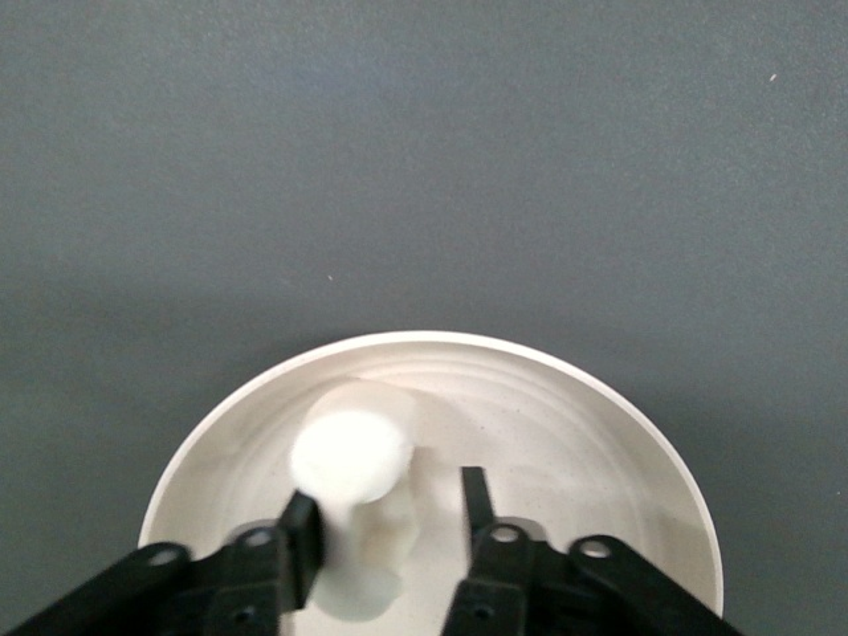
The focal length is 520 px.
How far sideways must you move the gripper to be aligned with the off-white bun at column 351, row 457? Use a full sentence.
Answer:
The side offset from the fingertips to the off-white bun at column 351, row 457 works out to 10 millimetres left.
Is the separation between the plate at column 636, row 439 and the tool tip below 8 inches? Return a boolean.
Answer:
true
